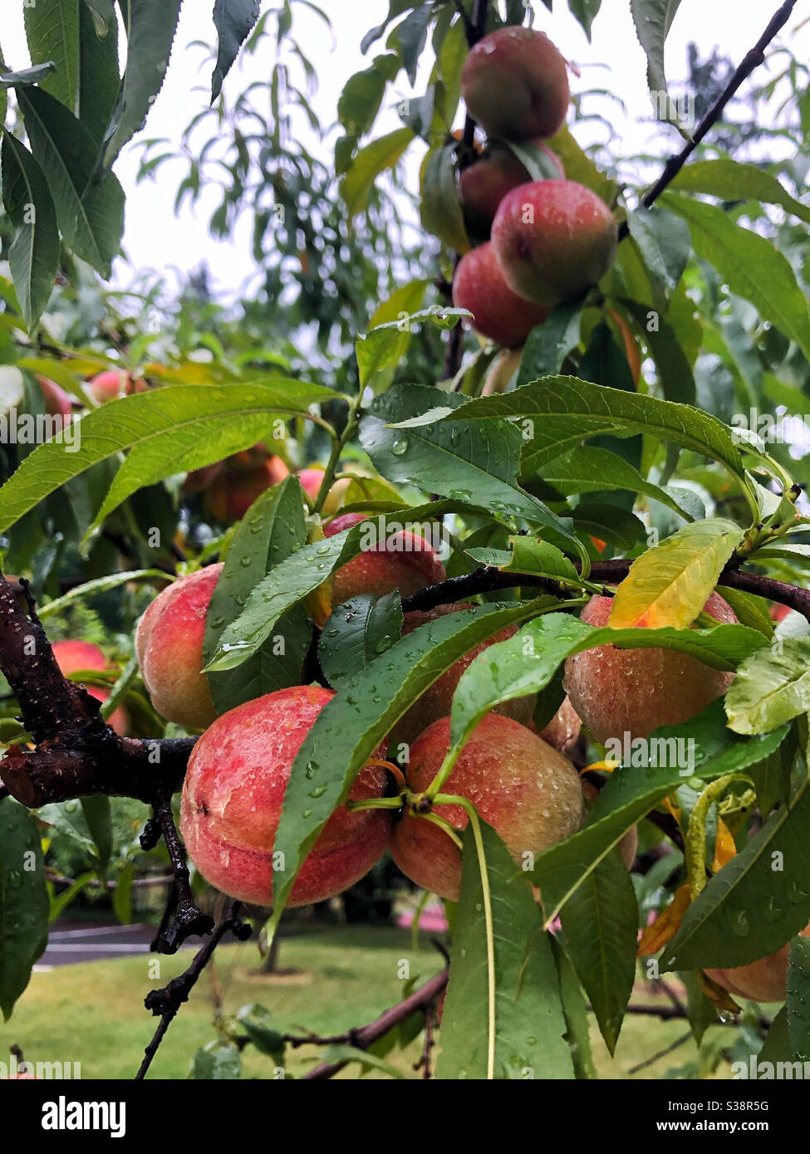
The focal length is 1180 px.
Query: Which is farther away in this picture, the green leaf seen at (370, 724) or the cluster of peaches seen at (520, 206)?
Result: the cluster of peaches
Query: Give the depth of the ripe peach seen at (257, 799) relative to the camera. A rough figure will do.
Result: approximately 37 centimeters
Query: Between the green leaf seen at (370, 724) and the cluster of peaches seen at (520, 206), what's the distance? A rough figure will do.
Result: approximately 32 centimeters
Query: please estimate depth for the spot at (654, 609)
A rough figure will do.
Result: approximately 35 centimeters
Query: How much distance separates the camera from the spot at (1, 944)? A rough figure will do.
Result: approximately 51 centimeters
